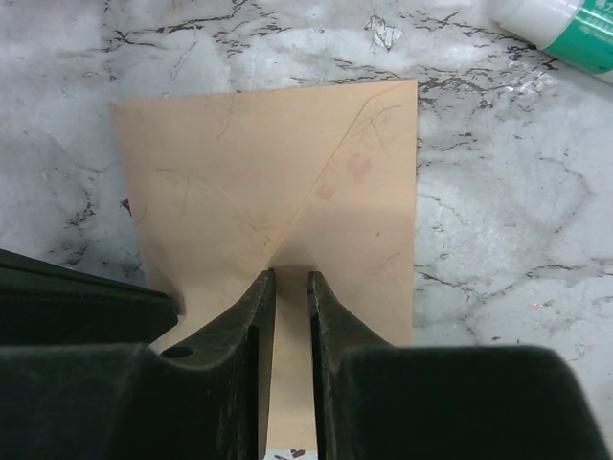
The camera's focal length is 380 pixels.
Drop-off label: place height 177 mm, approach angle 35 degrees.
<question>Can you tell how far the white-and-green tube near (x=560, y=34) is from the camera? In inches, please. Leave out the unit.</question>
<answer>4.1</answer>
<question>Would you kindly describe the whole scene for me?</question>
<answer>The photo looks down at a white and grey marble-patterned surface with dark veins. A flat tan square with a diagonal line across it lies in the middle, and part of a white and green object shows at the top right. Dark gripper parts fill much of the lower left and bottom of the view.</answer>
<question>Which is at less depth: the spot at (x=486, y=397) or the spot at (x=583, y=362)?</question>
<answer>spot at (x=486, y=397)</answer>
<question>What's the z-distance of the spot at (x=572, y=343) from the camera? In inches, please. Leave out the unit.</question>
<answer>5.8</answer>
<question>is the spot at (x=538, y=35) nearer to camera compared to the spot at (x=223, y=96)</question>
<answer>Yes.</answer>
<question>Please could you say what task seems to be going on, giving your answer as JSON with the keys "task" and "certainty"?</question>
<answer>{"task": "handling or folding a flat tan square with a gripper", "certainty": "low"}</answer>
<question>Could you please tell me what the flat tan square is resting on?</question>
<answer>The flat tan square is resting on a marble-patterned surface.</answer>
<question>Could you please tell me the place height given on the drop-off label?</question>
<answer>The place height on the label is 177 mm.</answer>
